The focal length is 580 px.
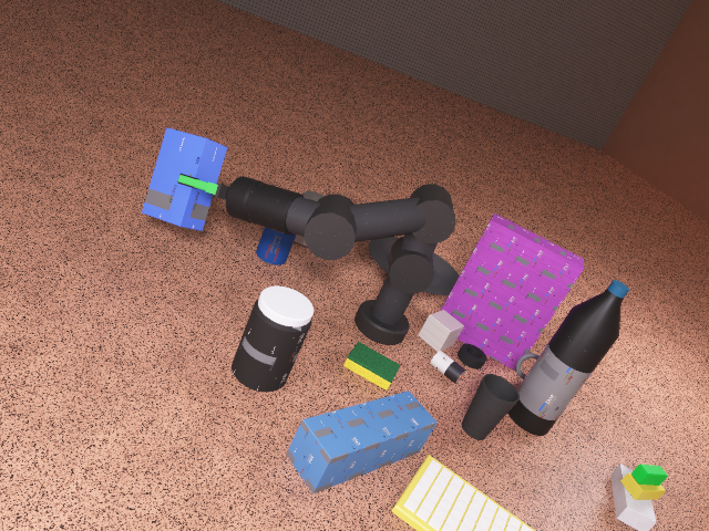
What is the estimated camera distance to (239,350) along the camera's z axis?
868mm

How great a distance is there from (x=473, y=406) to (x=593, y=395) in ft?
1.45

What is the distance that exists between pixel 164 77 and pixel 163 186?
1125mm

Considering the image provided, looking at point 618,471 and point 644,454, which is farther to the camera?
point 644,454

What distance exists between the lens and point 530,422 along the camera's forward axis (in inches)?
41.09

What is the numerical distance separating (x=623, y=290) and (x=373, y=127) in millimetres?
1769

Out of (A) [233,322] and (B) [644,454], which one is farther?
(B) [644,454]

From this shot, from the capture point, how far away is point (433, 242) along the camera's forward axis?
101.8 cm

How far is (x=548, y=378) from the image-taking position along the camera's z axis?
1.01 metres

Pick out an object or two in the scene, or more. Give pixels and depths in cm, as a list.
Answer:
- block (630, 507): 92.9 cm
- jar (273, 339): 82.5 cm

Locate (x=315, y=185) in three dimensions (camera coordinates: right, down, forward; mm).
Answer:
(-114, -232, 1691)

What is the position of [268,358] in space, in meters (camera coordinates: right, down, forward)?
(-0.123, 0.135, 0.841)

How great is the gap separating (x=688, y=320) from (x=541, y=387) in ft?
4.09

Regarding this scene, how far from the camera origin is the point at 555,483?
95.7 centimetres

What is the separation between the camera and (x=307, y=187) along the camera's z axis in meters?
1.65

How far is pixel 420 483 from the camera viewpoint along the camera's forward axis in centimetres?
81.8

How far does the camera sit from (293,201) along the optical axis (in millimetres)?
954

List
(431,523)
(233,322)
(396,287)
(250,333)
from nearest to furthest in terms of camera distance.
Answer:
(431,523)
(250,333)
(233,322)
(396,287)
